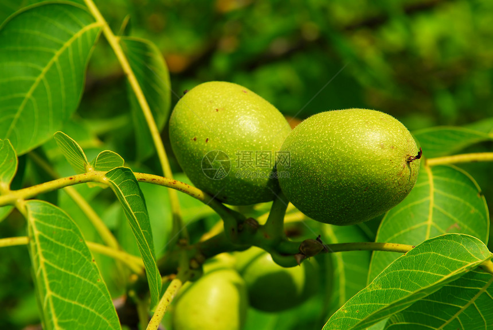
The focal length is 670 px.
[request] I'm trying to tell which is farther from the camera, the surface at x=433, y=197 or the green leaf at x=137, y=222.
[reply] The surface at x=433, y=197
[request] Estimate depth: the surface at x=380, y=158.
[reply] 22.4 cm
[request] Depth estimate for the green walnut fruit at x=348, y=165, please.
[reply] 22.5 cm
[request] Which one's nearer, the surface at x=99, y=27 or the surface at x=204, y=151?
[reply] The surface at x=204, y=151
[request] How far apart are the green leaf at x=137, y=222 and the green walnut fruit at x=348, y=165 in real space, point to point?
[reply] 7.3 cm
